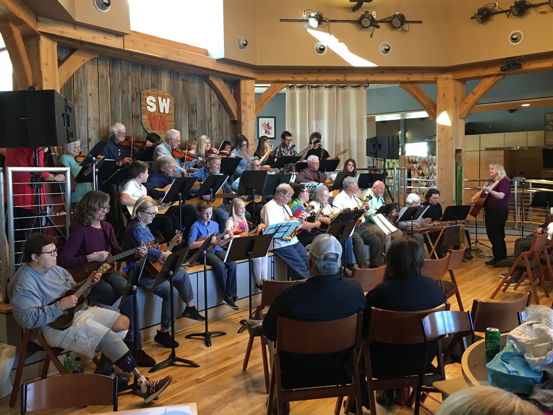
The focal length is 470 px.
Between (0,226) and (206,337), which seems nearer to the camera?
(0,226)

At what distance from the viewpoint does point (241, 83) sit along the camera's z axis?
352 inches

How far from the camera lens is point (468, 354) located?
231cm

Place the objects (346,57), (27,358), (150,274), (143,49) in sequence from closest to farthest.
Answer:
1. (27,358)
2. (150,274)
3. (143,49)
4. (346,57)

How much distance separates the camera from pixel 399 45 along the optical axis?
31.1 ft

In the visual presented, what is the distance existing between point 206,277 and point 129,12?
169 inches

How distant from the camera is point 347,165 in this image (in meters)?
8.87

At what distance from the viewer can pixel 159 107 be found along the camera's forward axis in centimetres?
777

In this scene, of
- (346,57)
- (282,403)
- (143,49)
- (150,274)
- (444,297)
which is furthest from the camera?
(346,57)

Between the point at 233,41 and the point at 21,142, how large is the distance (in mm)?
5000

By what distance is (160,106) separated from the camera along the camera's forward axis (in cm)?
779

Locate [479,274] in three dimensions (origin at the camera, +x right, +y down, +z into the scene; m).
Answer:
(3.03, 1.00, 7.08)

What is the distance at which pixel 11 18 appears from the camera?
5207mm

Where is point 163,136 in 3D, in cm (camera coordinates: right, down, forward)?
(-185, -117, 777)

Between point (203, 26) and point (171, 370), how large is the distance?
628 centimetres

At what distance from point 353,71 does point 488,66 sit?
8.58ft

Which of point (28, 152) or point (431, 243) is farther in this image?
point (431, 243)

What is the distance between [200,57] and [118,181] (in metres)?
3.29

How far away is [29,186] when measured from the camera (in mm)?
4102

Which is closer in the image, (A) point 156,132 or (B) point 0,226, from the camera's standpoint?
(B) point 0,226

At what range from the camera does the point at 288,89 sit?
11.3 meters

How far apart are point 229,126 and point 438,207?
410 cm

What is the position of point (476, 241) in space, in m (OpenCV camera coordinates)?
(3.84, 0.64, 9.12)
